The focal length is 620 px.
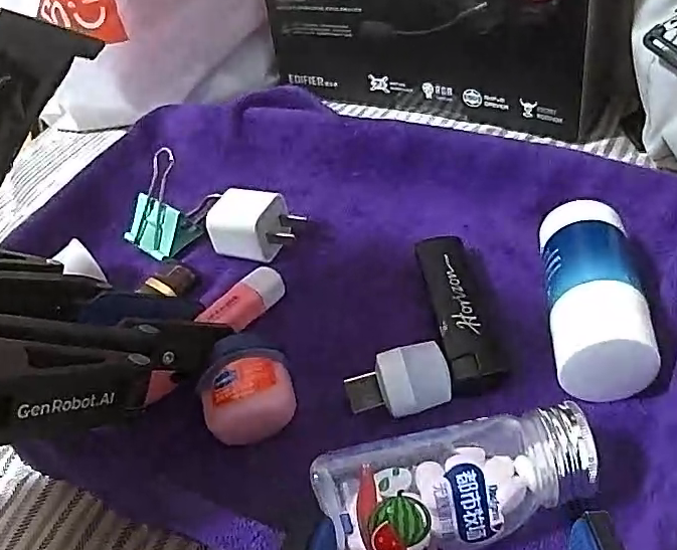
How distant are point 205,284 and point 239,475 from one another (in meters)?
0.105

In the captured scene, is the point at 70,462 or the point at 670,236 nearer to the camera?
the point at 70,462

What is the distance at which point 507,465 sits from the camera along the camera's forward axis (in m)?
0.155

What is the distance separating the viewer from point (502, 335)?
22.7 cm

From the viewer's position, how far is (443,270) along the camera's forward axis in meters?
0.246

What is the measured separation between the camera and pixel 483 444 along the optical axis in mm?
158

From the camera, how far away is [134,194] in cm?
34.4

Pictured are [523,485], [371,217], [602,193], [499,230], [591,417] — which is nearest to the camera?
[523,485]

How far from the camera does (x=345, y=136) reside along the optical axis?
0.311m

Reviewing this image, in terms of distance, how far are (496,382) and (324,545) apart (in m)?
0.123

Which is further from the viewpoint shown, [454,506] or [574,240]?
[574,240]

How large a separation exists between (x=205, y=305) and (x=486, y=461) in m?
0.158

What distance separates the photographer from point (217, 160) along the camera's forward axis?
0.345 metres

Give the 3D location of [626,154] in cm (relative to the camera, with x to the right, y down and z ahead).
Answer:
(15.7, -7.2, 31.7)

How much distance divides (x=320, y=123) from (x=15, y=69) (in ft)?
0.670

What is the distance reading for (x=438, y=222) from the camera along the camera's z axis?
28.2cm

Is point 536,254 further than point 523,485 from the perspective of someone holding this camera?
Yes

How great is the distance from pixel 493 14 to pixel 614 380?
8.38 inches

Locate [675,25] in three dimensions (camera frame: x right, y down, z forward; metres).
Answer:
(0.150, -0.124, 0.244)

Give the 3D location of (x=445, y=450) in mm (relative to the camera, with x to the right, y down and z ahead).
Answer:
(28, 47, 159)

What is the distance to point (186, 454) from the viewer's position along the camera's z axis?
0.217 meters

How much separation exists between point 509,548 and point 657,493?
48 mm

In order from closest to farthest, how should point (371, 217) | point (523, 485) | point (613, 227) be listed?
point (523, 485) < point (613, 227) < point (371, 217)
